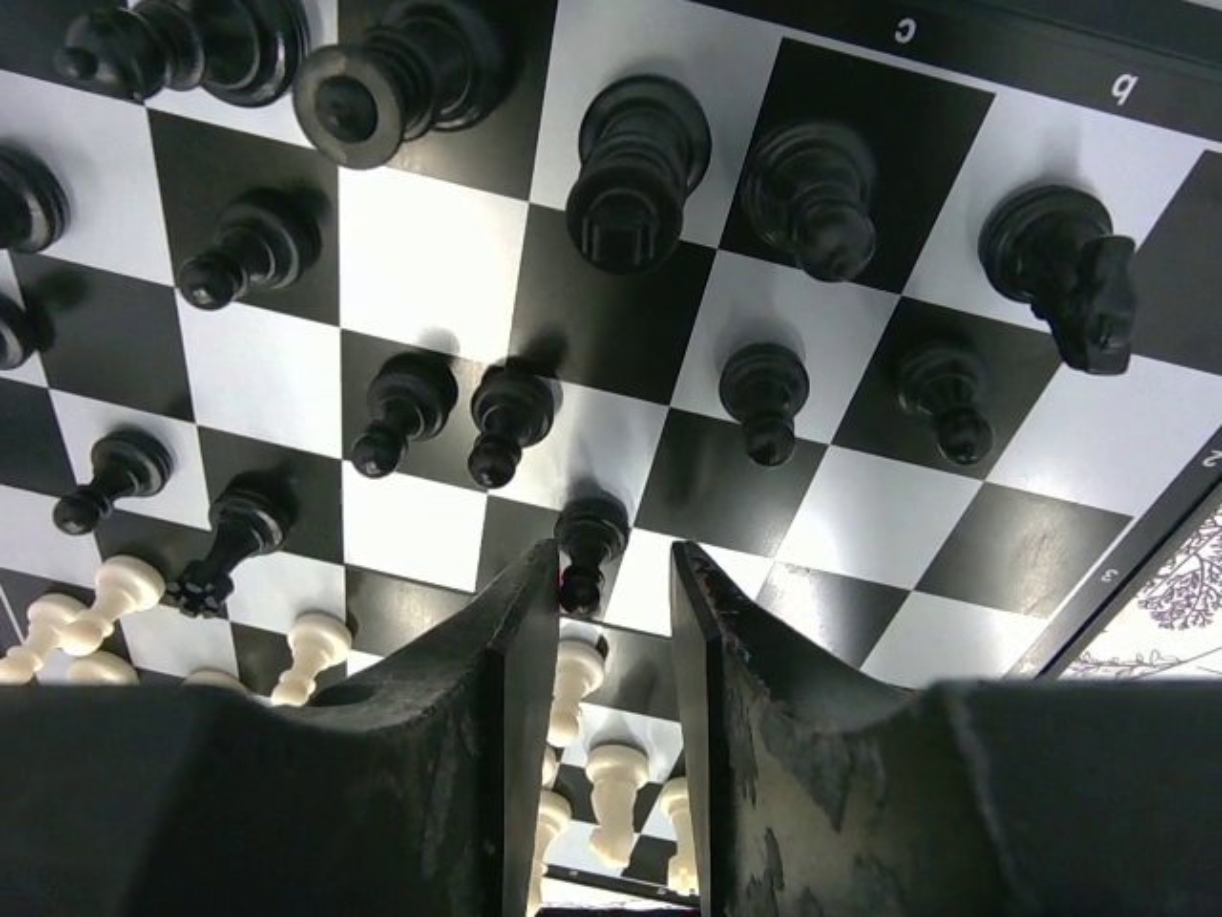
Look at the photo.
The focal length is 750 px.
Tell me the distance between the cream-white pawn at 128,587 and the small black pawn at 766,383. A rough figure will do.
About 16 cm
Is the cream-white pawn at 128,587 nearer to the camera than the small black pawn at 766,383, or the other way round?
The small black pawn
